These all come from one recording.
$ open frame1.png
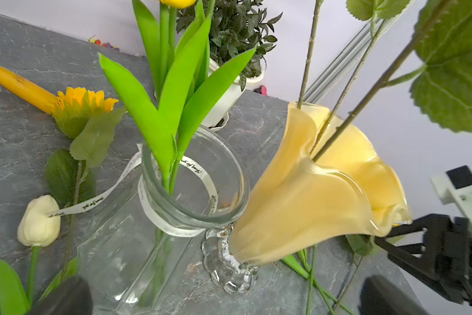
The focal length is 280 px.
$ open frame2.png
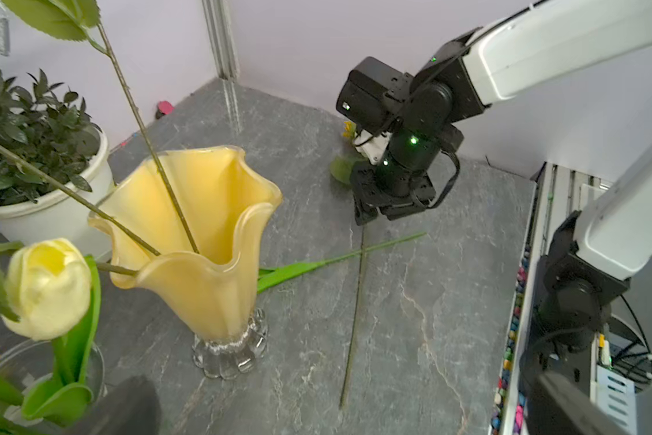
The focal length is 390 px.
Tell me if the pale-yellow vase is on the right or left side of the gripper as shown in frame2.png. left
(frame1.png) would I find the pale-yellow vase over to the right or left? right
